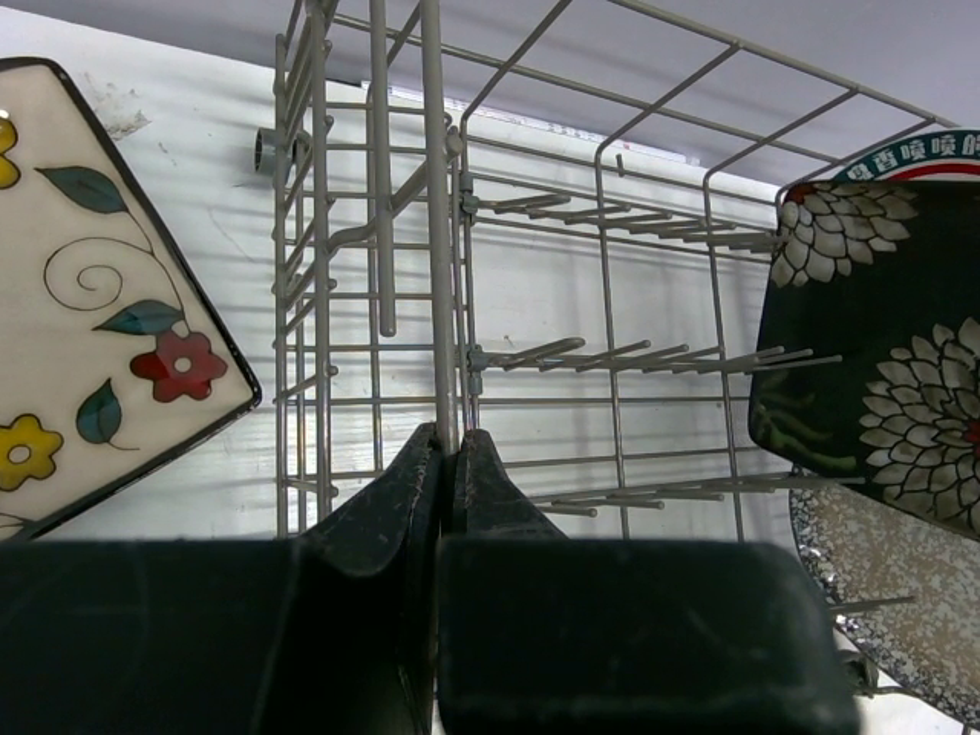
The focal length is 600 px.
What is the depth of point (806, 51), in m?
0.415
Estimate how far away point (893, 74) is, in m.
0.449
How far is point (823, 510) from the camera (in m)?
0.472
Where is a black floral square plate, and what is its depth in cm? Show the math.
Position in the image: (876, 261)
Edge pixels: (864, 182), (864, 493)
Span in the image = 493 - 182 = 311 px
True span ≈ 20.9 cm
Distance from the camera = focal length * true span / span in the image = 600 * 20.9 / 311 = 40.3 cm
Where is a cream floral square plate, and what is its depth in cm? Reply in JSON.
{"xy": [124, 371], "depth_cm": 30.2}
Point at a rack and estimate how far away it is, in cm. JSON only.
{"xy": [715, 233], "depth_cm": 53.2}
